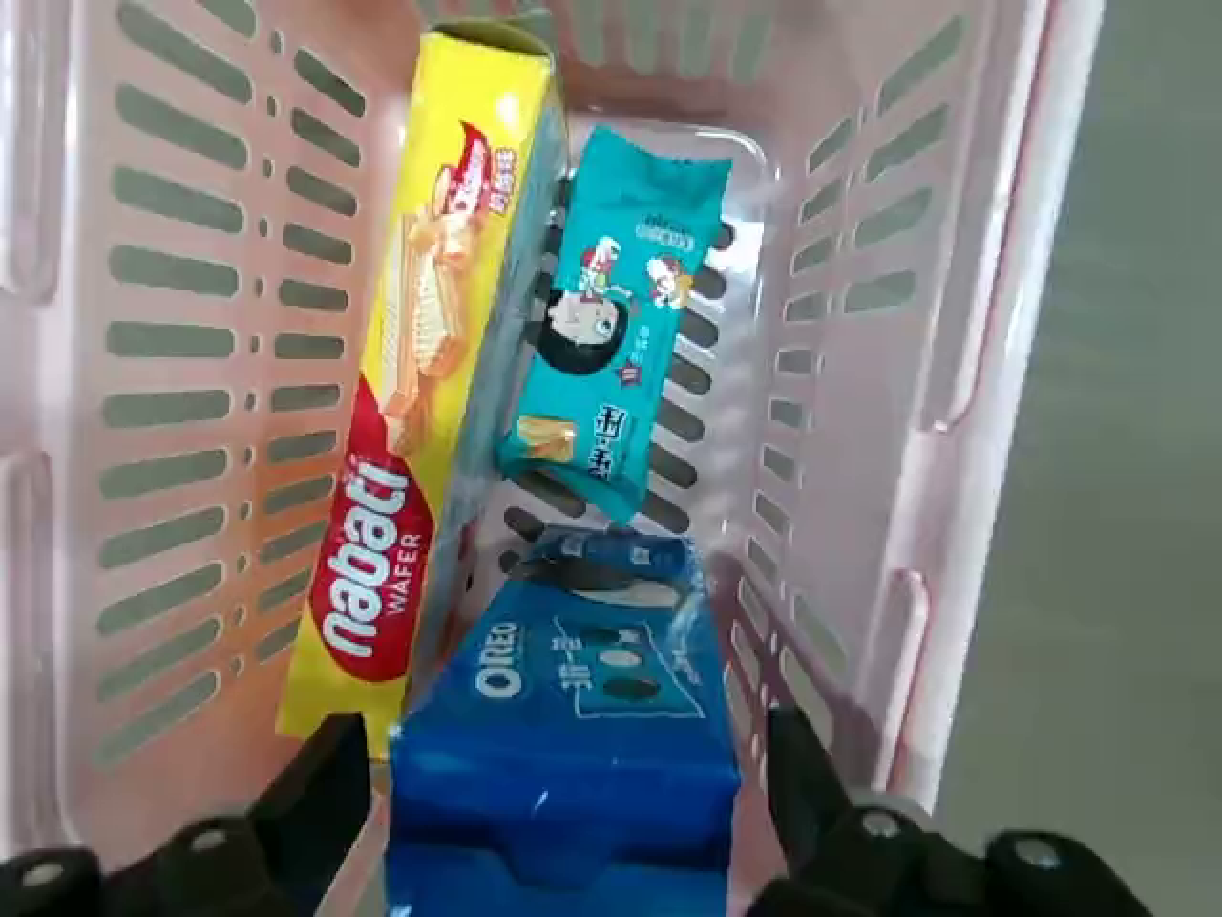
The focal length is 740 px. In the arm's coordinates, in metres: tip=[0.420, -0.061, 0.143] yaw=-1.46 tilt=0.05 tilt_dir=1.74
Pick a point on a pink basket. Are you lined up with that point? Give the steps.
Pink basket: at (957, 344)
Spot straight below the gripper: (573, 720)
Gap right in the image ≈ 0.072 m
Gap up in the image ≈ 0.078 m
Image right, in the arm's axes = (cos(yaw), sin(yaw)) = (cos(-1.46), sin(-1.46)) = (0.111, -0.994)
Image up, in the arm's axes = (-sin(yaw), cos(yaw)) = (0.994, 0.111)
Move = gap right × image right + gap up × image up = 0.072 × (0.111, -0.994) + 0.078 × (0.994, 0.111) = (0.086, -0.063) m
New position = tip + move = (0.420, -0.061) + (0.086, -0.063) = (0.506, -0.124) m
Distance to move = √(0.086² + (-0.063)²) = 0.107 m
Lined up (within 0.02 m)? 0.107 ≥ 0.02, so no
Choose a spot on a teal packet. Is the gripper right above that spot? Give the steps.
Teal packet: at (615, 323)
Spot straight below the gripper: (573, 720)
Gap right in the image ≈ 0.004 m
Gap up in the image ≈ 0.089 m
Image right, in the arm's axes = (cos(yaw), sin(yaw)) = (cos(-1.46), sin(-1.46)) = (0.111, -0.994)
Image up, in the arm's axes = (-sin(yaw), cos(yaw)) = (0.994, 0.111)
Move = gap right × image right + gap up × image up = 0.004 × (0.111, -0.994) + 0.089 × (0.994, 0.111) = (0.089, 0.006) m
New position = tip + move = (0.420, -0.061) + (0.089, 0.006) = (0.509, -0.055) m
Distance to move = √(0.089² + 0.006²) = 0.089 m
Lined up (within 0.02 m)? 0.089 ≥ 0.02, so no
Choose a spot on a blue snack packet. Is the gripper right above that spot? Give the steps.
Blue snack packet: at (575, 738)
Spot straight below the gripper: (573, 720)
Gap right in the image ≈ 0.003 m
Gap up in the image ≈ 0.011 m (measured parallel to the ground, though from here the point appears below the landing spot)
Image right, in the arm's axes = (cos(yaw), sin(yaw)) = (cos(-1.46), sin(-1.46)) = (0.111, -0.994)
Image up, in the arm's axes = (-sin(yaw), cos(yaw)) = (0.994, 0.111)
Move = gap right × image right + gap up × image up = 0.003 × (0.111, -0.994) + 0.011 × (0.994, 0.111) = (0.011, -0.002) m
New position = tip + move = (0.420, -0.061) + (0.011, -0.002) = (0.431, -0.063) m
Distance to move = √(0.011² + (-0.002)²) = 0.011 m
Lined up (within 0.02 m)? 0.011 < 0.02, so yes
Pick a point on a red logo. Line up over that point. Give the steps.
Red logo: at (375, 554)
Spot straight below the gripper: (573, 720)
Gap right in the image ≈ -0.058 m
Gap up in the image ≈ 0.025 m
Image right, in the arm's axes = (cos(yaw), sin(yaw)) = (cos(-1.46), sin(-1.46)) = (0.111, -0.994)
Image up, in the arm's axes = (-sin(yaw), cos(yaw)) = (0.994, 0.111)
Move = gap right × image right + gap up × image up = -0.058 × (0.111, -0.994) + 0.025 × (0.994, 0.111) = (0.018, 0.060) m
New position = tip + move = (0.420, -0.061) + (0.018, 0.060) = (0.438, -0.001) m
Distance to move = √(0.018² + 0.060²) = 0.063 m
Lined up before moving (within 0.02 m)? 0.063 ≥ 0.02, so no
